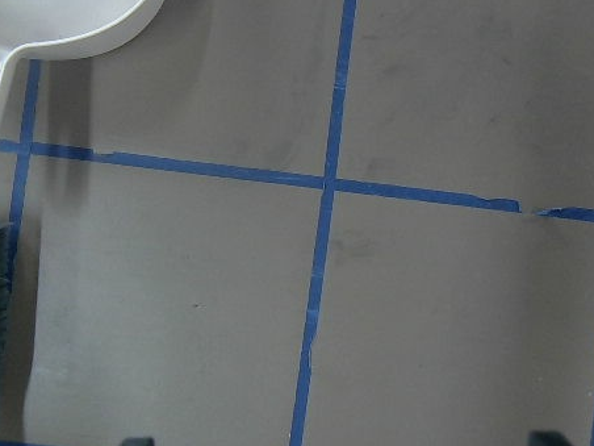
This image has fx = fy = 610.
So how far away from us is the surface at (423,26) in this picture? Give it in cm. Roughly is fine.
~49 cm
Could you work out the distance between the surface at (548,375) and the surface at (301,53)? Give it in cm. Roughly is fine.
~32 cm
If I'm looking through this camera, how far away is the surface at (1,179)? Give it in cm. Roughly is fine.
~49 cm
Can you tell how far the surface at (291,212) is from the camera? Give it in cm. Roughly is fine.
~49 cm
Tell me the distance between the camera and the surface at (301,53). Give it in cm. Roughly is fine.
~49 cm
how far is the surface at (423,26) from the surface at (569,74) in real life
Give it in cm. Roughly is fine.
~12 cm
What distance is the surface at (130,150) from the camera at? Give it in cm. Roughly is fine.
~49 cm
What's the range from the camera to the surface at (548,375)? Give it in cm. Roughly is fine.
~48 cm
